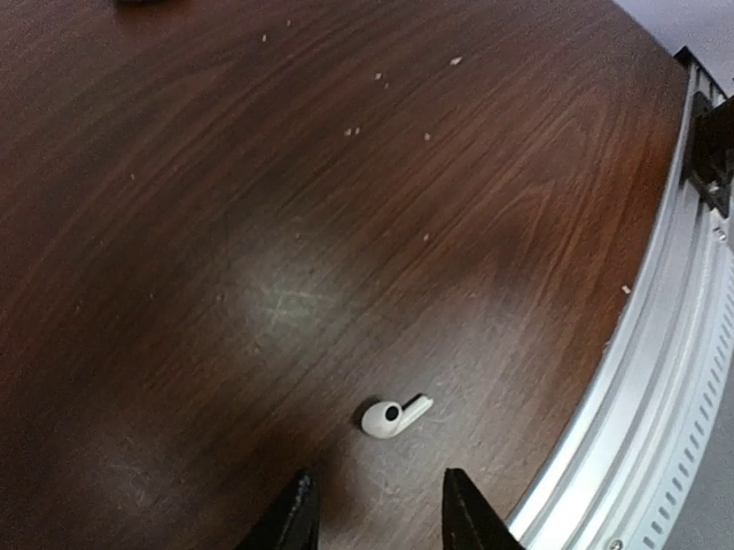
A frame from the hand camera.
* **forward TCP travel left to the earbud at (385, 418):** 4.7 cm
